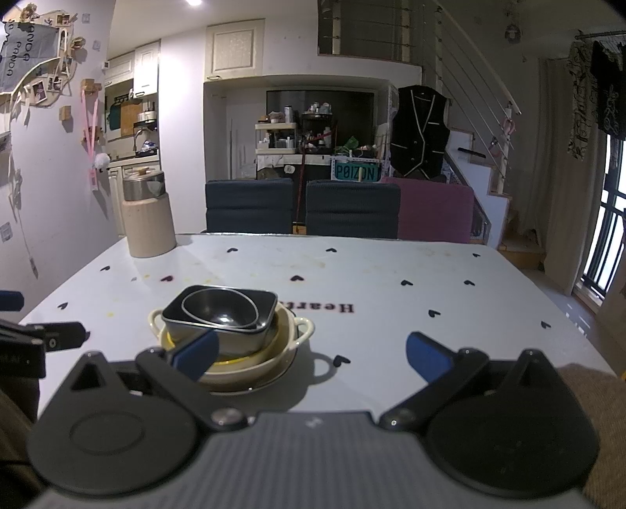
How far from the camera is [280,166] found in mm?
2250

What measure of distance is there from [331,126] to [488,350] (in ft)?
7.311

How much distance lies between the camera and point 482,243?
7.682 ft

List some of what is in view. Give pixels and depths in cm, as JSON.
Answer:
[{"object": "white tablecloth", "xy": [391, 298], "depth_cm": 55.8}]

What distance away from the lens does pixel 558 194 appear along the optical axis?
2.064 m

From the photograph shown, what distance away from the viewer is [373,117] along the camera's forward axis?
2306mm

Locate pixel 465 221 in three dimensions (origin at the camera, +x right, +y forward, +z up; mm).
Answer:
(1170, 2038, 352)

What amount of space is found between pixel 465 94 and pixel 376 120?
2.720 ft

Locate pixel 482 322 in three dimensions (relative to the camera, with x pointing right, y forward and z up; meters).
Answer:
(0.315, 0.479, -0.103)

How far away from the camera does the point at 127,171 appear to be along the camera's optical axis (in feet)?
7.284

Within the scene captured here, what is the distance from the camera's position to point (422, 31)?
62.22 inches

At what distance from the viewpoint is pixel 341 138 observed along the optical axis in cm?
235.5

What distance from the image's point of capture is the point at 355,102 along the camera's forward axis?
2244mm

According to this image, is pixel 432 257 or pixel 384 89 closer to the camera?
pixel 432 257

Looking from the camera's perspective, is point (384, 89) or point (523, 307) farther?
point (384, 89)

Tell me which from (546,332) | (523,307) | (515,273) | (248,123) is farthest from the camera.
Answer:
(248,123)

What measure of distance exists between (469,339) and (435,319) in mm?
76

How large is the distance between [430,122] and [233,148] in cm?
176.4
